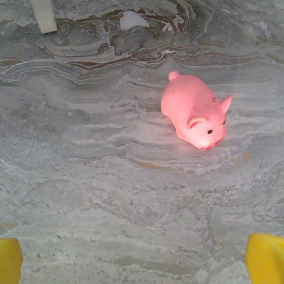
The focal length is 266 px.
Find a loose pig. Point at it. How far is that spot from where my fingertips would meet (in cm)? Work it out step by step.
Where the fingertips would meet: pixel (131, 250), depth ≈ 9.3 cm
Loose pig: pixel (192, 111), depth ≈ 15.0 cm
Forward = object depth − fingertip depth = 15.0 − 9.3 = 5.7 cm
Right of the fingertips ≈ 3.5 cm
Down from the fingertips ≈ -5.7 cm
Total distance = √(forward² + right² + down²) = √(5.7² + 3.5² + (-5.7)²) = 8.8 cm
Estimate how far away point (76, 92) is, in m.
0.18
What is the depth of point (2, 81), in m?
0.17
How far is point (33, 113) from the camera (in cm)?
16.8
